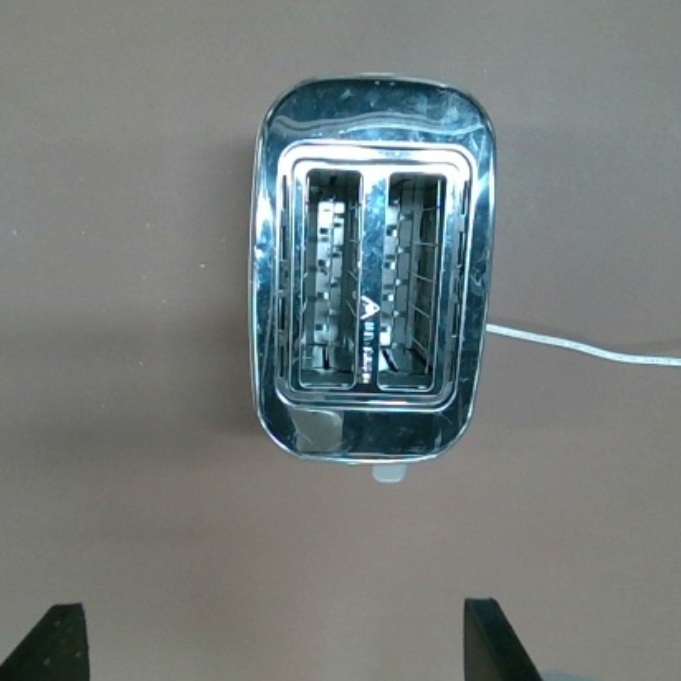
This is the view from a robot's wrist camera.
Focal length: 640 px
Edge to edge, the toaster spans 154 millimetres.
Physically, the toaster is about 244 millimetres in length.
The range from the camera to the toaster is 411 millimetres.
